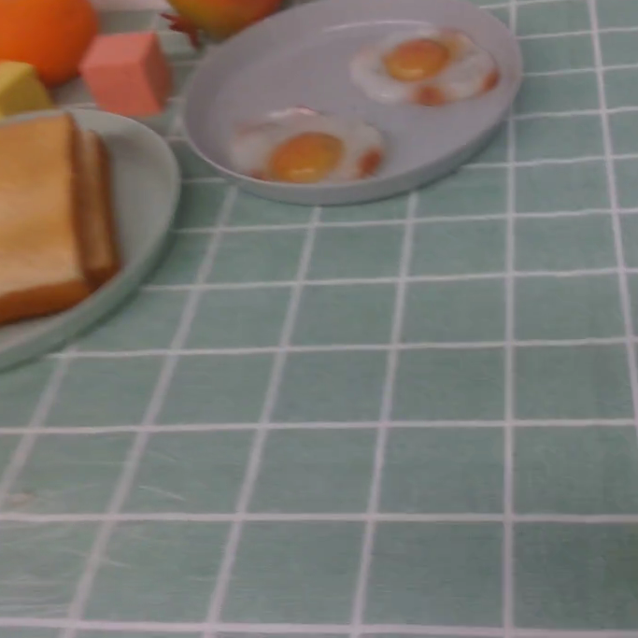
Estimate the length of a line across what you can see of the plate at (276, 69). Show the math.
Actual size: about 18.6 cm
Opposite edges: (183, 121), (521, 76)
Size in the image = sqrt((521 - 183)^2 + (121 - 76)^2) = 341 px
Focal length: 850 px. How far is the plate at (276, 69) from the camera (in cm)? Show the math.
Depth = focal length * actual size / size in the image = 850 * 18.6 / 341 = 46.4 cm
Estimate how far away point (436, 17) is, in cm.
51.6
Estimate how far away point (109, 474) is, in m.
0.326
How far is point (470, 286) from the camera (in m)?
0.372
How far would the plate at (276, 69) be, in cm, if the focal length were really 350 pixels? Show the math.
Depth = focal length * actual size / size in the image = 350 * 18.6 / 341 = 19.1 cm
